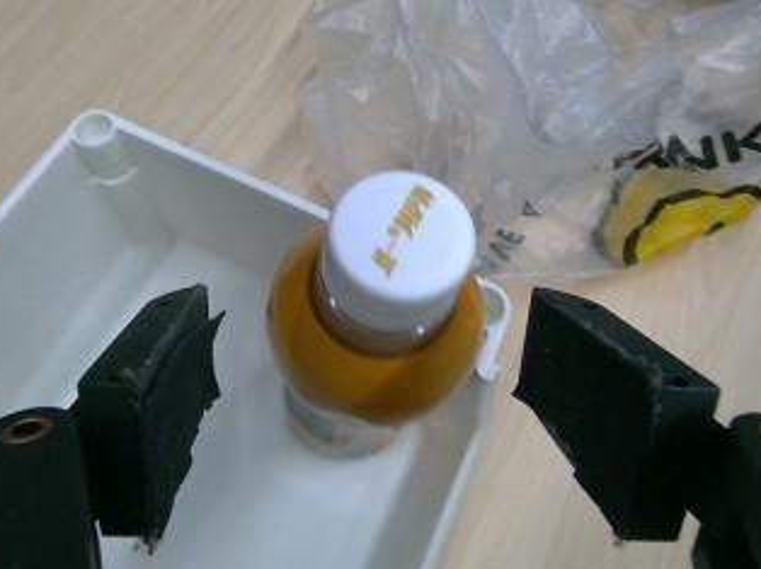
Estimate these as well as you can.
After spinning the image a half circle, would the bag at pixel (599,115) lie right or left of centre?
[1] left
[2] right
-> [1]
In a horizontally flipped, selfie-style version of this photo, is the bag at pixel (599,115) on the right or left?
[1] right
[2] left
-> [2]
